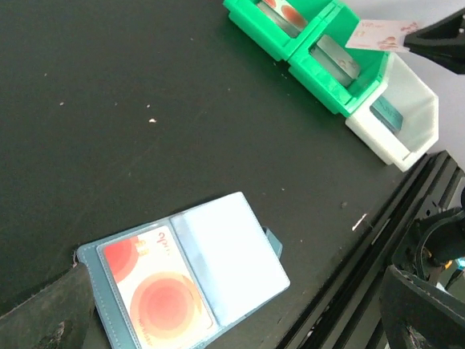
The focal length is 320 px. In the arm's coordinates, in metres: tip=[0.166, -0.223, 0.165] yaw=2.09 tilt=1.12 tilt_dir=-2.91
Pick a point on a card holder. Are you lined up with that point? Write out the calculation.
Card holder: at (204, 242)
Where the gripper would land, going straight down: (121, 339)
Gap right in the picture ≈ 0.053 m
Gap up in the picture ≈ 0.076 m
Picture right, in the arm's axes = (cos(yaw), sin(yaw)) = (cos(2.09), sin(2.09)) = (-0.496, 0.868)
Picture up, in the arm's axes = (-sin(yaw), cos(yaw)) = (-0.868, -0.496)
Move = gap right * picture right + gap up * picture up = 0.053 * (-0.496, 0.868) + 0.076 * (-0.868, -0.496) = (-0.092, 0.008) m
New position = tip + move = (0.166, -0.223) + (-0.092, 0.008) = (0.074, -0.215) m
Distance to move = sqrt((-0.092)^2 + 0.008^2) = 0.092 m
Lined up (within 0.02 m)? 0.092 >= 0.02, so no
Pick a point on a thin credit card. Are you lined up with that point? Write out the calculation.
Thin credit card: at (171, 318)
Where the gripper would land, going straight down: (121, 339)
Gap right in the picture ≈ 0.032 m
Gap up in the picture ≈ 0.015 m
Picture right, in the arm's axes = (cos(yaw), sin(yaw)) = (cos(2.09), sin(2.09)) = (-0.496, 0.868)
Picture up, in the arm's axes = (-sin(yaw), cos(yaw)) = (-0.868, -0.496)
Move = gap right * picture right + gap up * picture up = 0.032 * (-0.496, 0.868) + 0.015 * (-0.868, -0.496) = (-0.029, 0.020) m
New position = tip + move = (0.166, -0.223) + (-0.029, 0.020) = (0.137, -0.203) m
Distance to move = sqrt((-0.029)^2 + 0.020^2) = 0.035 m
Lined up (within 0.02 m)? 0.035 >= 0.02, so no
